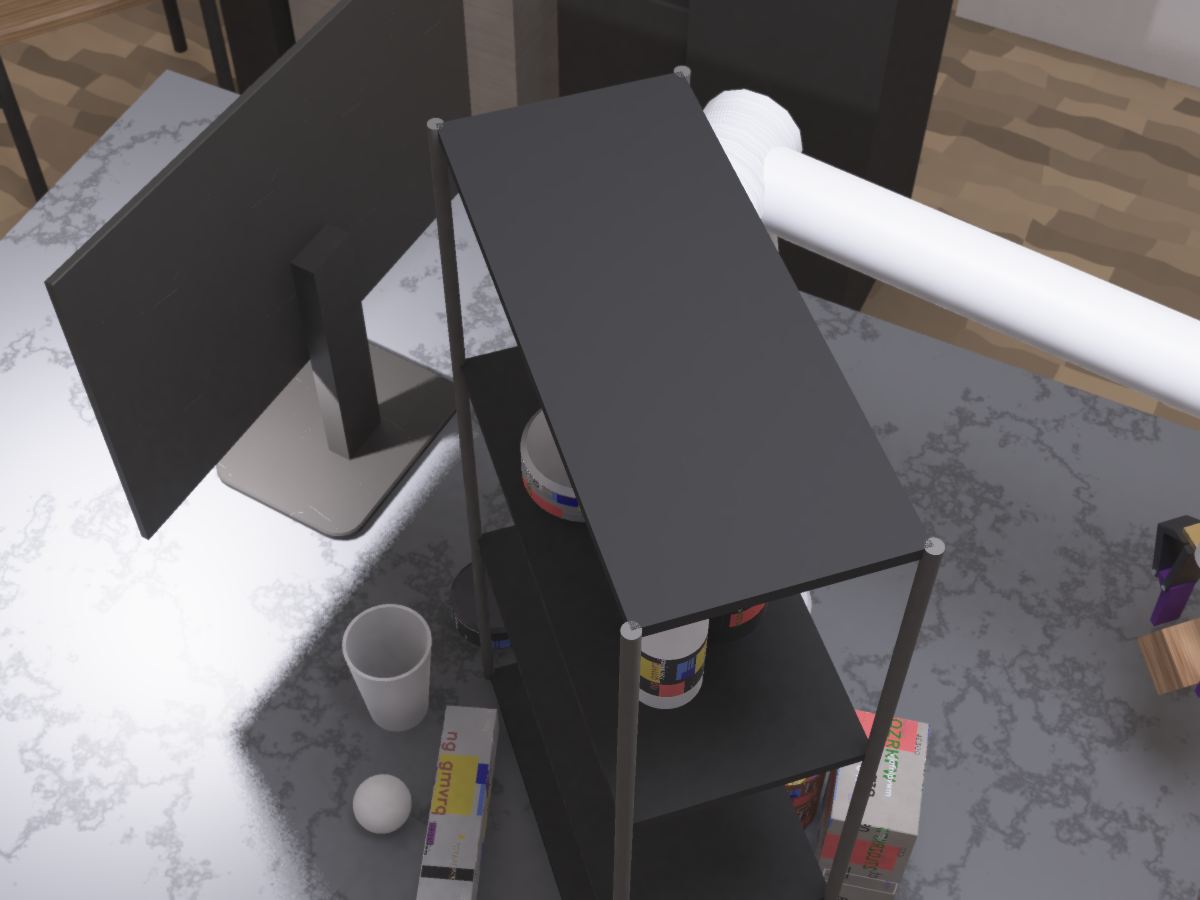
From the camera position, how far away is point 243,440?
1.67 metres

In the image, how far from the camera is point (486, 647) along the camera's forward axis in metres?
1.48

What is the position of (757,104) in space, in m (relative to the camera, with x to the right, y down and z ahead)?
(0.107, -0.234, 1.132)

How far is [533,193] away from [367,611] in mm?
577

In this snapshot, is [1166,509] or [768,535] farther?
[1166,509]

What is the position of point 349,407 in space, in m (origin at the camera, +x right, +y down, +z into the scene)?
(-0.241, -0.041, 1.609)

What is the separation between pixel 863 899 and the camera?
136.8cm

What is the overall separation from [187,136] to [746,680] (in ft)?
3.96

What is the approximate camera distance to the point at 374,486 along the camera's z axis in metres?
1.64

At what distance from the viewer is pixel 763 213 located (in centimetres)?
112.2

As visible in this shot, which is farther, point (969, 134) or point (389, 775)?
point (969, 134)

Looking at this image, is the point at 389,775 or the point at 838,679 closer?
the point at 838,679

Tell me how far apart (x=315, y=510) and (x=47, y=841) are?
0.39 metres

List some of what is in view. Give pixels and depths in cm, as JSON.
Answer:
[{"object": "box", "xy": [882, 813], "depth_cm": 126.7}, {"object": "monitor", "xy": [276, 281], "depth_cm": 144.5}]

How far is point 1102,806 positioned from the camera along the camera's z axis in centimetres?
144.9

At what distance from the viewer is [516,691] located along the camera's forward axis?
150.4 centimetres

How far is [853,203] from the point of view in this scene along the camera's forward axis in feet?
3.62

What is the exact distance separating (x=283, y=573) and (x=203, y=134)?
1.571 feet
